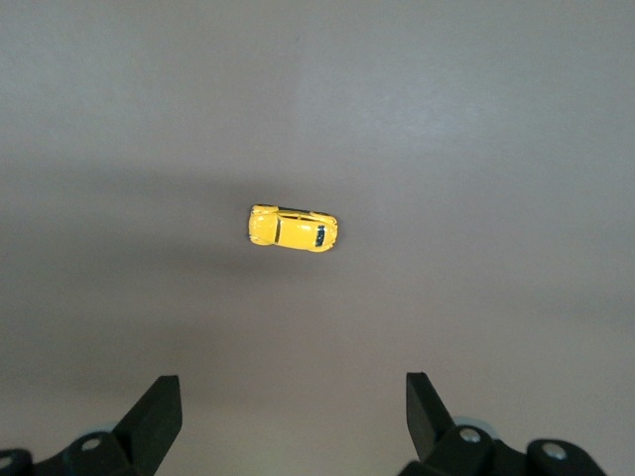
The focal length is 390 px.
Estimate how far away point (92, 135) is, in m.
0.449
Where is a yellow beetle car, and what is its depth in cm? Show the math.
Location: (308, 230)
Endpoints: (249, 223), (336, 233)
Size in pixels = √((336 − 249)² + (233 − 223)²) = 88 px
Actual size ≈ 10.1 cm
Depth = focal length × actual size ÷ size in pixels = 390 × 10.1 ÷ 88 = 44.8 cm
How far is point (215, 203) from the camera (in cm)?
46.5
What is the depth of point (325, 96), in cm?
43.1
